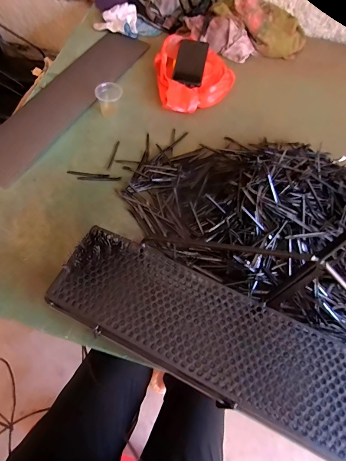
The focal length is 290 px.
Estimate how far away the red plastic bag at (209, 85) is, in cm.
78.0
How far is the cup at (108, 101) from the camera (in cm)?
71.7
